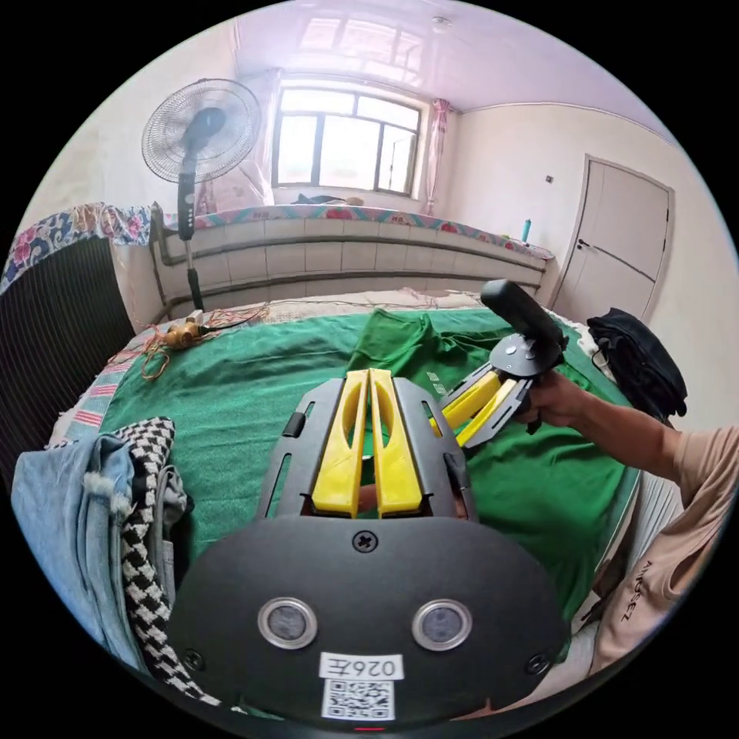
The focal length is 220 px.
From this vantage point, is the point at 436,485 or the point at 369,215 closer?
the point at 436,485

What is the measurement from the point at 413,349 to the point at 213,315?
64.1 centimetres

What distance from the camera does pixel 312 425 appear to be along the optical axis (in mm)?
86

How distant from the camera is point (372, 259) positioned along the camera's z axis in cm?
141.8

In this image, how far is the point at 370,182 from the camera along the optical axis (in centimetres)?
281.5

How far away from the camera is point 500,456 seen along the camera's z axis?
324 mm

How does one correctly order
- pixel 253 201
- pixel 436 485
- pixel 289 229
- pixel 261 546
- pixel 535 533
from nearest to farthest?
pixel 261 546 < pixel 436 485 < pixel 535 533 < pixel 289 229 < pixel 253 201

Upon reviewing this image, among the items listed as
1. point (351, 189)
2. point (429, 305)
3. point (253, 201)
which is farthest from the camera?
point (351, 189)

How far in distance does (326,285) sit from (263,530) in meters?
1.547

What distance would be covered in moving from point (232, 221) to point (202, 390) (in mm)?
1152

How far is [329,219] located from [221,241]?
0.675 metres

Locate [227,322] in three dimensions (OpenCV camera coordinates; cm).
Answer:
(-45.3, -16.5, 57.7)

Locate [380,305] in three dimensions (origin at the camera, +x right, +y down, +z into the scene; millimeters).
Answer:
(29, -255, 771)

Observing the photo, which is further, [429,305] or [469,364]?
[429,305]

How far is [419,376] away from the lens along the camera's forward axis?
1.566 feet

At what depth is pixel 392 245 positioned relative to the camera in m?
1.396

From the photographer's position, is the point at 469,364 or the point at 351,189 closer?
the point at 469,364

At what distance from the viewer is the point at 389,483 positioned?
0.068 metres

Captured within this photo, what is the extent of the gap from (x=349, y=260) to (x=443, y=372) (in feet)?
3.969

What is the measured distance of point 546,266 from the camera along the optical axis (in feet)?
6.955

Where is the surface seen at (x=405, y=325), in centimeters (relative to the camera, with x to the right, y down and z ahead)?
(9.5, -14.7, 61.9)

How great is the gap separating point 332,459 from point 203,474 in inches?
13.17

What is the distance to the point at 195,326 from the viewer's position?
47.2cm
